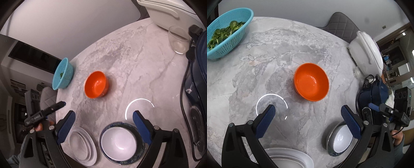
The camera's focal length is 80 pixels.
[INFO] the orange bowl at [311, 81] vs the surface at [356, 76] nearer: the orange bowl at [311, 81]
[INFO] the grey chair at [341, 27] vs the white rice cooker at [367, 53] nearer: the white rice cooker
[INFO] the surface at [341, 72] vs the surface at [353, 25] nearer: the surface at [341, 72]
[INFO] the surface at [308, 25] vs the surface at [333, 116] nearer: the surface at [333, 116]
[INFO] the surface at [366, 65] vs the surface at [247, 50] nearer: the surface at [247, 50]
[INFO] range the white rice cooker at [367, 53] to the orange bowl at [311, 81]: 37.0 cm
